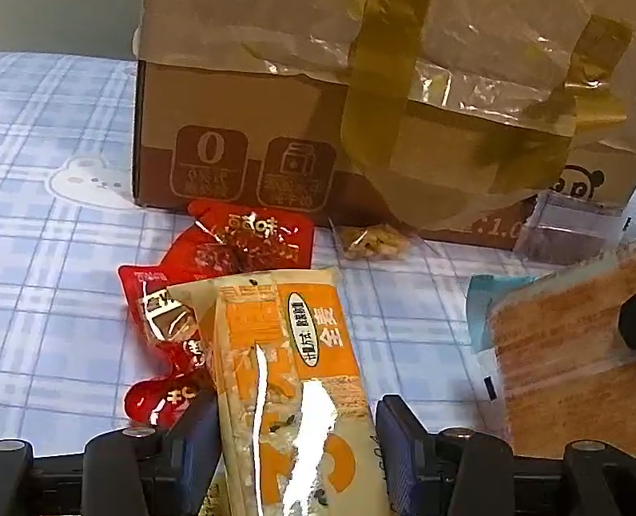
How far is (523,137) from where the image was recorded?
294 mm

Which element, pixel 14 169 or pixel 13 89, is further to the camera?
pixel 13 89

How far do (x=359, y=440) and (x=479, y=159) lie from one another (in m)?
0.206

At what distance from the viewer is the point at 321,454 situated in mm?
129

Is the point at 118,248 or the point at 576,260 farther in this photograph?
the point at 576,260

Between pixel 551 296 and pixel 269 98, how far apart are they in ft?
0.523

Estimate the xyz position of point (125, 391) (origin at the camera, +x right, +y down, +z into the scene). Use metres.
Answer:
(-0.076, 0.053, 0.221)

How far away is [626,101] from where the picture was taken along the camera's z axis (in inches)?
11.36

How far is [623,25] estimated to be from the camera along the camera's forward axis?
0.258 m

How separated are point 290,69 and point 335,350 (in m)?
0.163

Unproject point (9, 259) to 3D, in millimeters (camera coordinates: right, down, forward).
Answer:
(-151, 0, 262)

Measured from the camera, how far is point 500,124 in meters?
0.289

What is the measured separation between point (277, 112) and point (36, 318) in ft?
0.490

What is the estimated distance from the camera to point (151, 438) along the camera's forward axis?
0.320 feet

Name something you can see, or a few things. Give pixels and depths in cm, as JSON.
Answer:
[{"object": "taped cardboard box", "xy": [390, 44], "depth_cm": 25.9}, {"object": "orange packet", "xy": [286, 387], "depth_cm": 13.9}]

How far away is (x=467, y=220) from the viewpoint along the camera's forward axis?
0.328 meters

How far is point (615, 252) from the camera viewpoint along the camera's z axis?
0.616 ft

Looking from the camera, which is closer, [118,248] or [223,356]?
[223,356]
